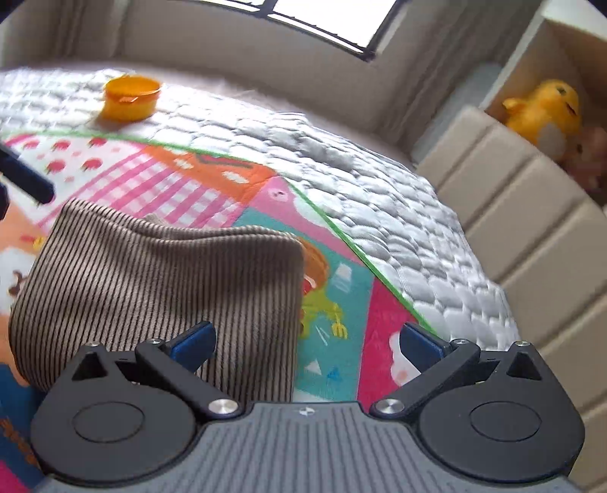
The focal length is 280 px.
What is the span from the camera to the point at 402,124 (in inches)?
56.90

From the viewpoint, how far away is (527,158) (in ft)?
1.71

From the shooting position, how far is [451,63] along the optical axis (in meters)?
1.16

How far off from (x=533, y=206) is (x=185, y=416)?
721 mm

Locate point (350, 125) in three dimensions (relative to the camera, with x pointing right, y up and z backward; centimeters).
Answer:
(23.1, 70.6, -139.2)

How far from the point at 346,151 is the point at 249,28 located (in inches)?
41.76

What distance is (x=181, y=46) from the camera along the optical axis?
1044 mm

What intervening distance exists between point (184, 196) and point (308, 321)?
210mm

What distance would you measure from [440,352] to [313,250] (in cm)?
26.8

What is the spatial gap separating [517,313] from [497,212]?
0.839 feet

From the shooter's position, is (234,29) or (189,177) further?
(234,29)

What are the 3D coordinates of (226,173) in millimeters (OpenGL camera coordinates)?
(-116, 120, -384)

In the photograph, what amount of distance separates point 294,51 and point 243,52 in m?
0.26

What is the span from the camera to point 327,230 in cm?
39.4

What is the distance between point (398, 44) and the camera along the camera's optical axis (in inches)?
45.97

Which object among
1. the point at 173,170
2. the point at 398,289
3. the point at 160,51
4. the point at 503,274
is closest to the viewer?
the point at 173,170

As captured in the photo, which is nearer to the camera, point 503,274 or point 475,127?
point 503,274

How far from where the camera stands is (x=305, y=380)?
23.2cm

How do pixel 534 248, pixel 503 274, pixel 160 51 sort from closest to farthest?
pixel 534 248 → pixel 503 274 → pixel 160 51

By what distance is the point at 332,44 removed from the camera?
3.859 feet

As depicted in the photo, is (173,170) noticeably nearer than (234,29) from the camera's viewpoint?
Yes

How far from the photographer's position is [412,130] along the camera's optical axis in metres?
1.47

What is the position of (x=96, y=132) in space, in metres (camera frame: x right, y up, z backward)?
(-0.343, 0.204, -0.334)
